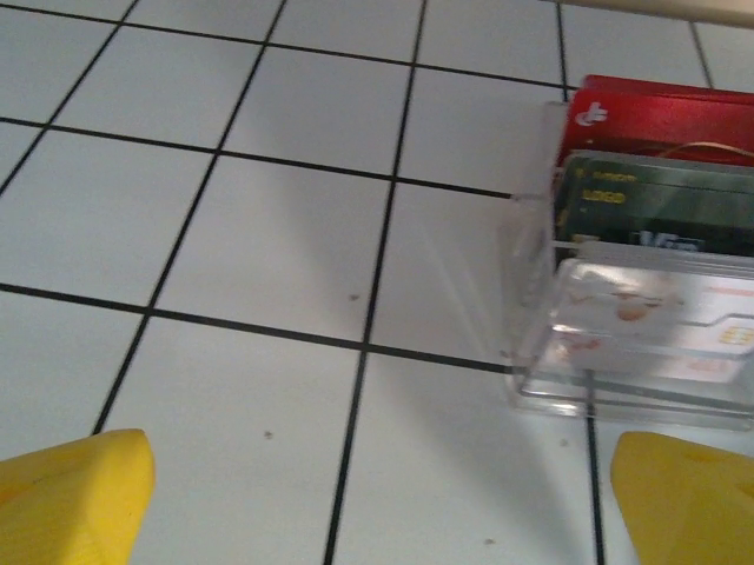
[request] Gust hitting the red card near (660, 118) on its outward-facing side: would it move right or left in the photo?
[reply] Left
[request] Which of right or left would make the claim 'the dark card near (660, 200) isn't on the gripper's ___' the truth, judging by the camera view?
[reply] Left
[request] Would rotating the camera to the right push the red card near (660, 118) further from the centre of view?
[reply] No
